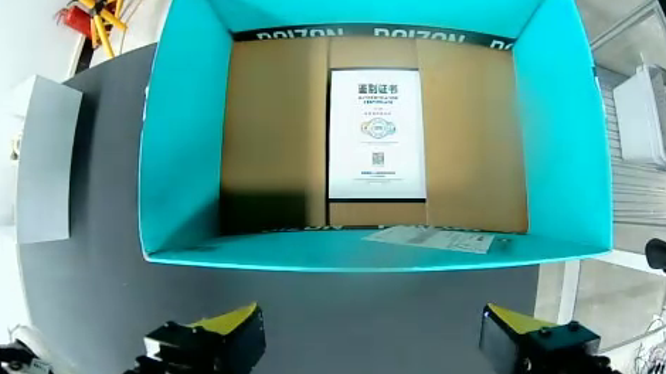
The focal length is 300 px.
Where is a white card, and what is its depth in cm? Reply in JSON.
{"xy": [377, 163], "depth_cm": 34.5}
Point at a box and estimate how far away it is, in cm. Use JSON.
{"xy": [235, 4], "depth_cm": 25.7}
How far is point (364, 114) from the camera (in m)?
0.344
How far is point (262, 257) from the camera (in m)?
0.216
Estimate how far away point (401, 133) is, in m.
0.345
